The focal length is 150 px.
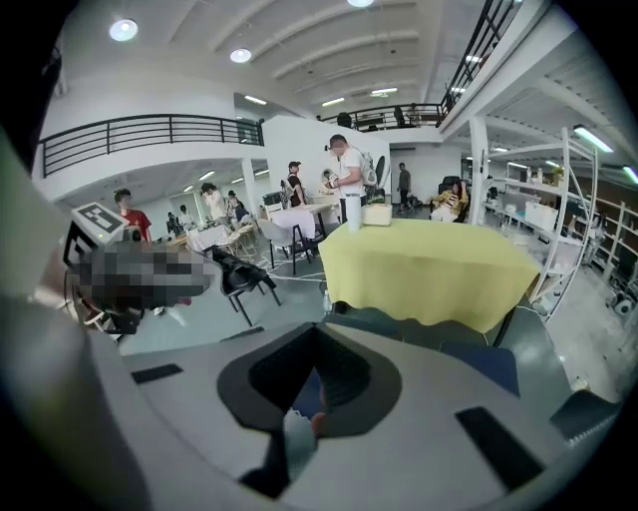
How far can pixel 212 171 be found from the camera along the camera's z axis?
4.510 meters

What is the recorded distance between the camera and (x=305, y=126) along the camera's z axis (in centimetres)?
373.5

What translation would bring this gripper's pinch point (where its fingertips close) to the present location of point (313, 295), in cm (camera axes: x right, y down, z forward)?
(-3.3, 45.4, 148.4)

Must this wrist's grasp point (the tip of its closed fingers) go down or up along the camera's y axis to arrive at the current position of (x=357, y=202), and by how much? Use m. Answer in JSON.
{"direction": "up", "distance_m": 0.346}

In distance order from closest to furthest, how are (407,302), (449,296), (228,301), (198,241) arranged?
(449,296) → (407,302) → (228,301) → (198,241)

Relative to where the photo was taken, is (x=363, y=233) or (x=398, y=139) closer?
(x=363, y=233)

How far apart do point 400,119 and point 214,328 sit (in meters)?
7.278

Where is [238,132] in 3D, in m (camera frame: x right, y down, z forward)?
(-2.562, -3.814, 3.877)

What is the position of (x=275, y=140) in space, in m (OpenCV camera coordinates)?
(-1.409, -3.689, 4.386)

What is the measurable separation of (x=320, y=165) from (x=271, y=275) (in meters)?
3.537

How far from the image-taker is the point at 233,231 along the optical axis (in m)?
2.872

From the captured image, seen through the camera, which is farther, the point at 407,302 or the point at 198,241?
the point at 198,241

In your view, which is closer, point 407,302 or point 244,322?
point 407,302

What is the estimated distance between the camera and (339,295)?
3.200 ft

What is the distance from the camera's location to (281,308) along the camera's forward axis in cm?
146.1

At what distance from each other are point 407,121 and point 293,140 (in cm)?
413.0

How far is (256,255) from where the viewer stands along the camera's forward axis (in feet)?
9.368

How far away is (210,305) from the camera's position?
1.601m

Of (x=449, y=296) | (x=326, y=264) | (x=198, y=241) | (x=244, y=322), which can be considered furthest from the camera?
(x=198, y=241)

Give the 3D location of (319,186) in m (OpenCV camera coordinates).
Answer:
(0.068, -1.890, 4.343)

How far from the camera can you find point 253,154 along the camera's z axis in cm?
442.1

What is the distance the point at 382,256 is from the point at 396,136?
5382 mm

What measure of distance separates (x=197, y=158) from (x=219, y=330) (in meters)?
4.154

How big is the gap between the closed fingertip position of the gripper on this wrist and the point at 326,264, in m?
0.795

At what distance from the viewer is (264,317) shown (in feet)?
4.481

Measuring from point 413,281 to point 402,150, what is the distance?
6.577 metres

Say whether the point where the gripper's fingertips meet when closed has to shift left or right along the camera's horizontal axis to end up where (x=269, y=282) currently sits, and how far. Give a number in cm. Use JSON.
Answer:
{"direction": "left", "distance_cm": 43.5}
